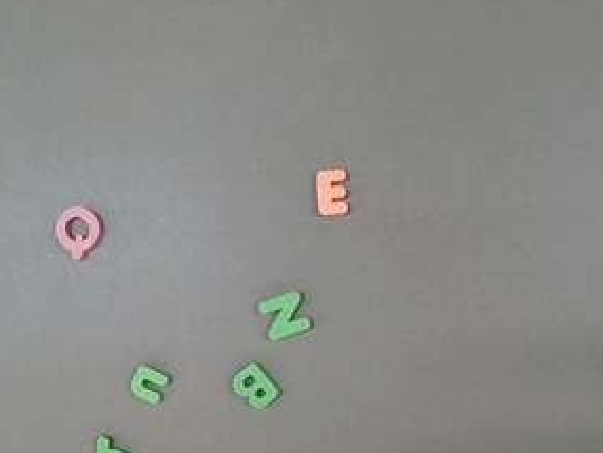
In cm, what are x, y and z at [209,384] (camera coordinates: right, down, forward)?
(-6.8, 11.8, 59.9)

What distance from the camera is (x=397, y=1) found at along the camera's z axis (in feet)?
2.01

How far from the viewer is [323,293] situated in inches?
23.62

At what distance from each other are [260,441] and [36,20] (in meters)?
0.35

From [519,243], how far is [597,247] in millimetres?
56

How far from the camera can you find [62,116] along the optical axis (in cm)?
61.9

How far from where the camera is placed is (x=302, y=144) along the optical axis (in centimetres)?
60.9

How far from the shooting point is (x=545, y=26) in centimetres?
60.6

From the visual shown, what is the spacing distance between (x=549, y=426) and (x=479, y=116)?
0.755 ft

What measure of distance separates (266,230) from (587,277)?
23.4cm

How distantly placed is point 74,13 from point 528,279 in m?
0.39

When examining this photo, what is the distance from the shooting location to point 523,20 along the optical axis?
60.7 centimetres

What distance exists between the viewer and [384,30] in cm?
61.1

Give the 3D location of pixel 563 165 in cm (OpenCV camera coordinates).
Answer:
(18.8, -4.2, 59.8)

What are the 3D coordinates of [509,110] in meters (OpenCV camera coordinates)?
(0.148, -0.081, 0.603)

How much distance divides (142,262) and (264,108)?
144 millimetres

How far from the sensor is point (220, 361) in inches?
23.64

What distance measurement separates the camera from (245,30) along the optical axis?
0.62 metres
